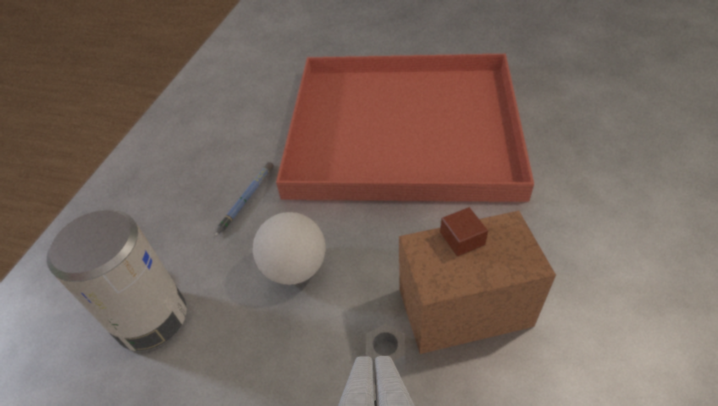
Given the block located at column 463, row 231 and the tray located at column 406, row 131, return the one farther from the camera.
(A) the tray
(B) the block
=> (A)
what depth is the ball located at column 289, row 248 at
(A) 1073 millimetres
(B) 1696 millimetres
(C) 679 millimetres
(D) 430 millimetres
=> (D)
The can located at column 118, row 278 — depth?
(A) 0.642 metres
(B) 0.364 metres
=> (B)
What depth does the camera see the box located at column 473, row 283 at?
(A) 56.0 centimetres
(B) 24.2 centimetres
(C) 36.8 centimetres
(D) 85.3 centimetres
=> (C)
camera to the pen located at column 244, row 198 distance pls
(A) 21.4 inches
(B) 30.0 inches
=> (A)
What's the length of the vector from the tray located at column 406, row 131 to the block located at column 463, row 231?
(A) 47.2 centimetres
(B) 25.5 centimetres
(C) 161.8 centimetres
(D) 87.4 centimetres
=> (B)
